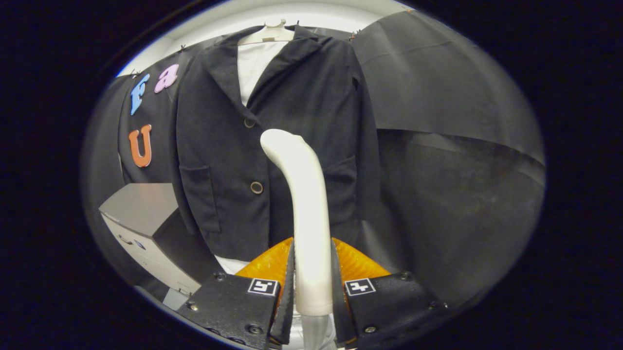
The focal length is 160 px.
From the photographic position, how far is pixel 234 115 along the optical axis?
8.57 inches

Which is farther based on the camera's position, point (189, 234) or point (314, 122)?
point (189, 234)

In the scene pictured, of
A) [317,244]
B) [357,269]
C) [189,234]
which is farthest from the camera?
[189,234]

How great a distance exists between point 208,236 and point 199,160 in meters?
0.19

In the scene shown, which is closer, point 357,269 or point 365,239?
point 357,269

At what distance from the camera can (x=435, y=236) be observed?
0.37 m

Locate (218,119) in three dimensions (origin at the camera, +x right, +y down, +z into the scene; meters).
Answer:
(-0.168, -0.116, 0.212)

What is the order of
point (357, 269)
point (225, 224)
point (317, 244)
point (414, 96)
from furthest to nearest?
point (414, 96) → point (225, 224) → point (317, 244) → point (357, 269)

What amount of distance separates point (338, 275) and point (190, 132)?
1.048 feet

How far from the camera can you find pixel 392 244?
607mm

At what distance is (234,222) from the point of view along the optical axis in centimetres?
26.3

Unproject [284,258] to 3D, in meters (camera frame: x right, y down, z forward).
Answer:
(-0.024, 0.069, 0.101)

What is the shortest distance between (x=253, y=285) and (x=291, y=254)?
0.05 meters

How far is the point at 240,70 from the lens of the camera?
19.8cm

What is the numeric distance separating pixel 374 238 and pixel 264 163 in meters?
0.76

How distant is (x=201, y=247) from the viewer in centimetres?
32.6

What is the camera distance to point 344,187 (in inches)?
11.18

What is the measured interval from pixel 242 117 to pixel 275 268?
0.25 metres

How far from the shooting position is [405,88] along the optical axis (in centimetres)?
36.5

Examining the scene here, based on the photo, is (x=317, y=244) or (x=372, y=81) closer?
(x=317, y=244)

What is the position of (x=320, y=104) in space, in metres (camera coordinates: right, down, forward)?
(0.007, -0.149, 0.246)

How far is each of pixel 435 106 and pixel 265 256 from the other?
518 millimetres

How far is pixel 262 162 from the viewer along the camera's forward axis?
24.9cm
